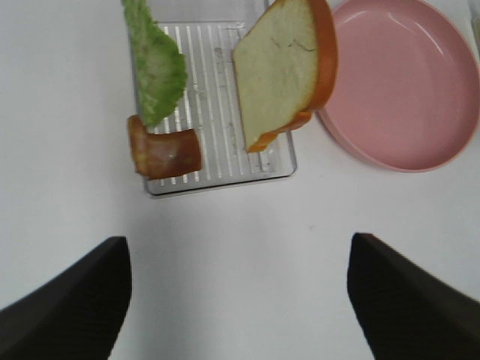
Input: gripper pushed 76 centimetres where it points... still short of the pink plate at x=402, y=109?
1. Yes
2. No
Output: 2
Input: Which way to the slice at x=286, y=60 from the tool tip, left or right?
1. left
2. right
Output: 2
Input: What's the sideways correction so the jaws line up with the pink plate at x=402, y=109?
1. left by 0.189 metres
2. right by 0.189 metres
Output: 2
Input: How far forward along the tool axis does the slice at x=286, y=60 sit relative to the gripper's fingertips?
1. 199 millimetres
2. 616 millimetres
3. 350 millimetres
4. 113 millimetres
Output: 1
